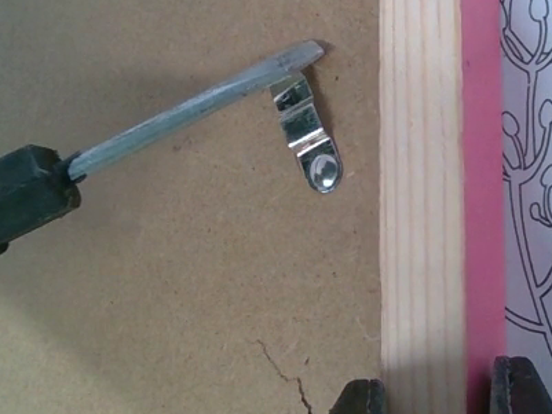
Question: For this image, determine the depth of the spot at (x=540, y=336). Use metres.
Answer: 0.092

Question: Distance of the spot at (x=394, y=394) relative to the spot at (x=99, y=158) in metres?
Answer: 0.061

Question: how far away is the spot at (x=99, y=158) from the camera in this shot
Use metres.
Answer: 0.106

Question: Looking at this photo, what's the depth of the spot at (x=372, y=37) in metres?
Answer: 0.102

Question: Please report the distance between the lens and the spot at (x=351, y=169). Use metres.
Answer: 0.103

